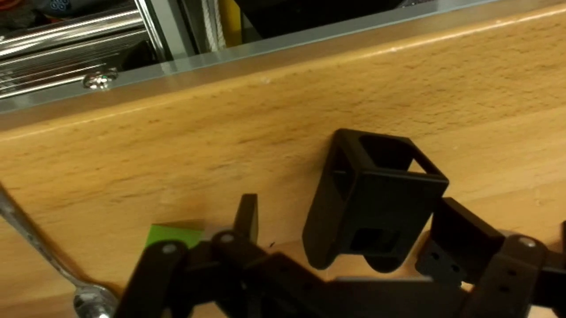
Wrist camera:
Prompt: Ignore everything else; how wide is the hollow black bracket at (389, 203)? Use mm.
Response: 57 mm

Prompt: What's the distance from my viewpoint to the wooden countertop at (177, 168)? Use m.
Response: 0.176 m

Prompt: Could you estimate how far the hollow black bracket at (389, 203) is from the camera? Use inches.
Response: 5.9 in

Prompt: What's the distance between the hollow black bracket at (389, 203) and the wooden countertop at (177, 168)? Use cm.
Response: 11.1 cm

